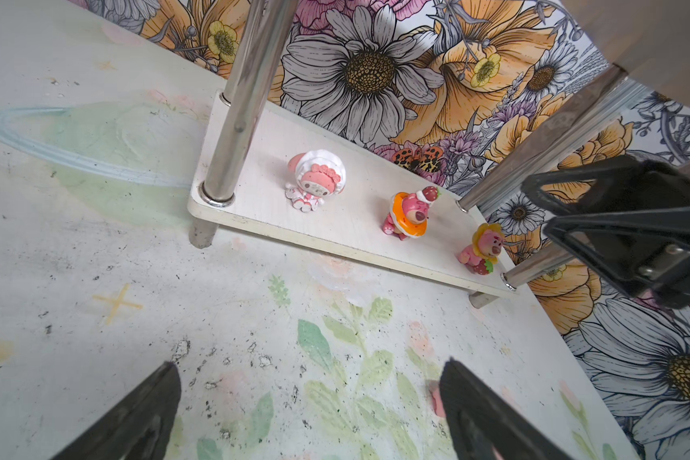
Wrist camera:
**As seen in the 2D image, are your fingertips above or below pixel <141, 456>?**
above

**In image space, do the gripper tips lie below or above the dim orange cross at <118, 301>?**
below

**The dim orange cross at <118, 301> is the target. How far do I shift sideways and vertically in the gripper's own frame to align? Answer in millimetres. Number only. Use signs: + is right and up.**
[-149, -56]

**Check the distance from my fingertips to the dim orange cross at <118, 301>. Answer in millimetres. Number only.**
189

